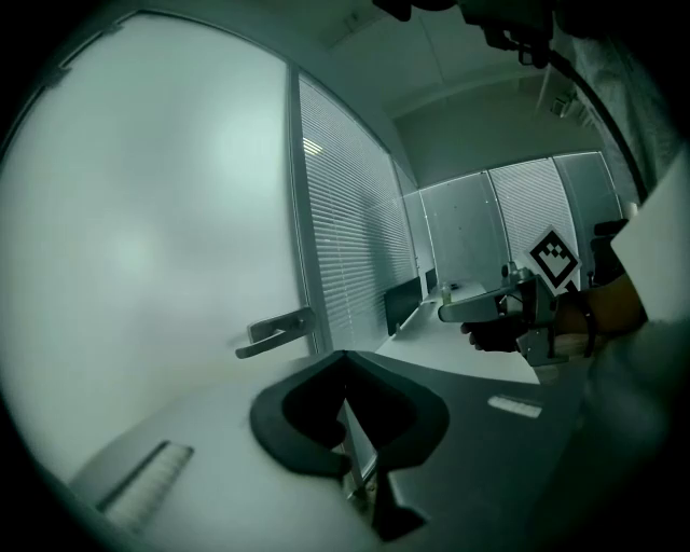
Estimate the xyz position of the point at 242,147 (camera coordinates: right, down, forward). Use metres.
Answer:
(-0.289, -0.350, 0.343)

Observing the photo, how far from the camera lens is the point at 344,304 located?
1.992 ft

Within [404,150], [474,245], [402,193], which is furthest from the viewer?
[404,150]

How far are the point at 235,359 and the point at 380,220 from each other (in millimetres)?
962

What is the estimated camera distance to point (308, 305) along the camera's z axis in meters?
0.459

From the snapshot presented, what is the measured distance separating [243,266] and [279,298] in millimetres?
124

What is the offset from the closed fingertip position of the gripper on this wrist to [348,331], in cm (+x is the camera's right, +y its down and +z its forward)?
(0.4, 17.4, 48.9)

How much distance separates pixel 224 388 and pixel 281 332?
0.181 meters

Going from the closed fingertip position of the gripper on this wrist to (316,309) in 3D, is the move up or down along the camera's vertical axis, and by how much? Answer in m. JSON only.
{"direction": "down", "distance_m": 0.059}

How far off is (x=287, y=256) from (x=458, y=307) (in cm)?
41.9

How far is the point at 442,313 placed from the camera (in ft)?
0.728

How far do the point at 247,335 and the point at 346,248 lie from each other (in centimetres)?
47.4

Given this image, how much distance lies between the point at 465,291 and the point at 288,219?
1.703m

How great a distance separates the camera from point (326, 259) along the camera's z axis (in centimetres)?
55.8

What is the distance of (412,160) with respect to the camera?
2356 millimetres

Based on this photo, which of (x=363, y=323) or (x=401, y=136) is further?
(x=401, y=136)

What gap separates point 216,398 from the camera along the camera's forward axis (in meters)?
0.233

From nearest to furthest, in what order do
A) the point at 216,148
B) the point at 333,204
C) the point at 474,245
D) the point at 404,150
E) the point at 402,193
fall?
the point at 216,148 < the point at 333,204 < the point at 402,193 < the point at 474,245 < the point at 404,150

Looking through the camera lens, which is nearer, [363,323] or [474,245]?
[363,323]

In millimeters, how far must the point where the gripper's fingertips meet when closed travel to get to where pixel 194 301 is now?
331

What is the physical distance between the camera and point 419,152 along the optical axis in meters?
2.261

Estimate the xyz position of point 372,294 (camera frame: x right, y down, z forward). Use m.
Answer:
(0.132, 0.112, 0.782)

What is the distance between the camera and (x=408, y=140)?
2.314 meters

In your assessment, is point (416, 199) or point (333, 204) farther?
point (416, 199)

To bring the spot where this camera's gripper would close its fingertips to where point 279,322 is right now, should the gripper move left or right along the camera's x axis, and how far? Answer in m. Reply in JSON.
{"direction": "left", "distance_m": 0.165}

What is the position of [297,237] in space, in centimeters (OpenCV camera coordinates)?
(-14.3, -10.1, 46.5)

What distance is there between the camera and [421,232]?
190.0 centimetres
